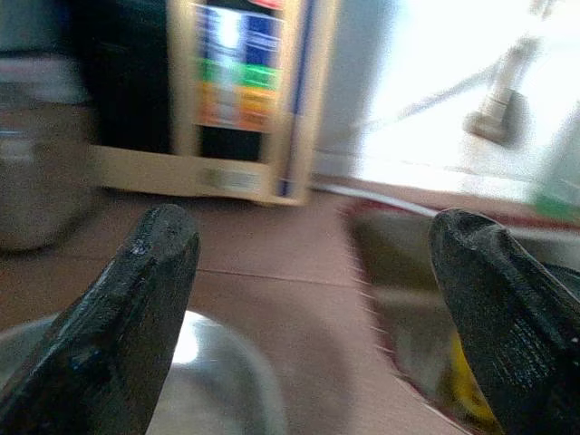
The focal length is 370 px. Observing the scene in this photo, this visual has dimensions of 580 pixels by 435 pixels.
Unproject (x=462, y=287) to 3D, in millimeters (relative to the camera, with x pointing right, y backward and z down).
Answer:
(39, -83, 16)

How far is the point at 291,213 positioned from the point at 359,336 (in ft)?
0.62

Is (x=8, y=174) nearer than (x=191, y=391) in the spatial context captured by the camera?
No

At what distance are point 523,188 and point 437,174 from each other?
0.15m

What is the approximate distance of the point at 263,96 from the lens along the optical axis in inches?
13.30

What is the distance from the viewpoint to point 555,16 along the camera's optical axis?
46.3cm

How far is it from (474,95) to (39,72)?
1.667 ft

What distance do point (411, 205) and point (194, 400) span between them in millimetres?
386

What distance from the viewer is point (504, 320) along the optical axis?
0.07 m

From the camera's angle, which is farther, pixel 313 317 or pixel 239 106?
pixel 239 106

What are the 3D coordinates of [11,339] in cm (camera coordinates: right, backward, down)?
(-14.1, -18.3, 6.2)

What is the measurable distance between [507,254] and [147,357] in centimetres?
7.3

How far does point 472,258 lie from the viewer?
0.261ft

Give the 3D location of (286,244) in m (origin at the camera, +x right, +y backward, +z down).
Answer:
(-0.006, -0.365, 0.027)

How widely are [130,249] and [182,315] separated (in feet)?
0.08

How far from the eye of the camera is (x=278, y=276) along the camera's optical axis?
1.038 ft

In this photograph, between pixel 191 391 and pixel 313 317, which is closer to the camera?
pixel 191 391

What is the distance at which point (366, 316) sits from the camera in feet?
0.95

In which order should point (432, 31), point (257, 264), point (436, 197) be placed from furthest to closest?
point (436, 197) → point (432, 31) → point (257, 264)

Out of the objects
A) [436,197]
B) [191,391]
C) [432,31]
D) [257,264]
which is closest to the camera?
[191,391]

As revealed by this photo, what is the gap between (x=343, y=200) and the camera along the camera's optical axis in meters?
0.48

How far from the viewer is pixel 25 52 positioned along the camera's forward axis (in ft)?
0.88

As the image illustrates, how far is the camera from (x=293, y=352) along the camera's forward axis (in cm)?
24.4
